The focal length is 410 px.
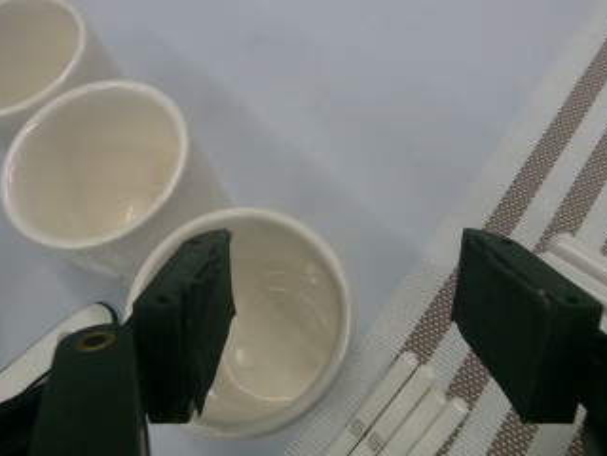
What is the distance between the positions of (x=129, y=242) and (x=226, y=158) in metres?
0.093

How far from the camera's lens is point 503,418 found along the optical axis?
15.5cm

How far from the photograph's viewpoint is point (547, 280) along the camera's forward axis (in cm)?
7.3

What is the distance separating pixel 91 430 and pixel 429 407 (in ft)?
0.437

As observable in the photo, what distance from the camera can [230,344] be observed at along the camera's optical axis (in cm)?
17.5

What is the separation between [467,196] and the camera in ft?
0.623

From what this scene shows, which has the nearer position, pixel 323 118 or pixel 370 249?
pixel 370 249

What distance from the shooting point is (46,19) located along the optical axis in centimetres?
17.2

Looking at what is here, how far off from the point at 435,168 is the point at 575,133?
0.070 metres

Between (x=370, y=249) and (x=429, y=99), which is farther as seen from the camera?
(x=429, y=99)

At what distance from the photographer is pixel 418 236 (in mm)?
185

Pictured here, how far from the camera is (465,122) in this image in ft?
0.673

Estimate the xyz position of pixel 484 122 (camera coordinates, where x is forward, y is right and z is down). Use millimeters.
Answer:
(204, 90, -53)

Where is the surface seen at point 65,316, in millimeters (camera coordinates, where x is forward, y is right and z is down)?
(187, -108, 40)

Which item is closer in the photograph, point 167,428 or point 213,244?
point 213,244

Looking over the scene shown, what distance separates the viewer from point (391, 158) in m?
0.202

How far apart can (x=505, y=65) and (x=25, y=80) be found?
0.237 m

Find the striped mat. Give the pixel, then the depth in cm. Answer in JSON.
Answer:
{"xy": [568, 143], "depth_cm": 19.5}
